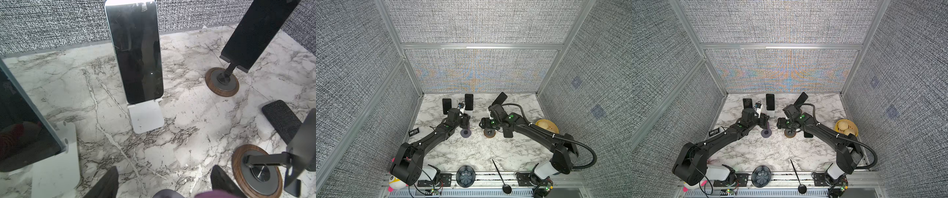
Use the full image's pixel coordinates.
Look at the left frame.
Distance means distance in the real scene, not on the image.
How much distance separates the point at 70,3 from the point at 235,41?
0.41 metres

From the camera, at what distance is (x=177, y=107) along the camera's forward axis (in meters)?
0.28

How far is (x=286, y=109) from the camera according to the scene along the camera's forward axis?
0.29 meters

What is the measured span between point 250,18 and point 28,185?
48.1 centimetres

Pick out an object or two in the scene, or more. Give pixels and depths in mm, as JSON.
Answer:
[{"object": "dark-screened phone", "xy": [136, 52], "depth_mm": 192}, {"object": "white stand", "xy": [147, 117], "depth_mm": 261}]

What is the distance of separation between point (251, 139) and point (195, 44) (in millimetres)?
300

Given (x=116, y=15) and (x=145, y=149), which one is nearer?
(x=116, y=15)

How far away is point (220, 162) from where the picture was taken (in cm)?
23.3

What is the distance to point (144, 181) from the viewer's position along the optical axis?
0.21 meters

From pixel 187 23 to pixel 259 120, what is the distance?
0.39 m

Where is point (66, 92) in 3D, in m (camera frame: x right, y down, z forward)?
(-0.203, -0.013, 0.282)

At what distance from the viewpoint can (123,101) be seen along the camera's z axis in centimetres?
28.2

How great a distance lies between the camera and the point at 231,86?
0.32 m

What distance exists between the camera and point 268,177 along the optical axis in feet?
0.70

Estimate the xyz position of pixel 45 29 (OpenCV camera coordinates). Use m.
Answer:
(-0.302, -0.174, 0.347)

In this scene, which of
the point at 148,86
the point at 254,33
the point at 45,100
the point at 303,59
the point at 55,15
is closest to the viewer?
the point at 148,86

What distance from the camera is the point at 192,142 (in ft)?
0.81

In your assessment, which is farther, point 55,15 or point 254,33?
point 55,15
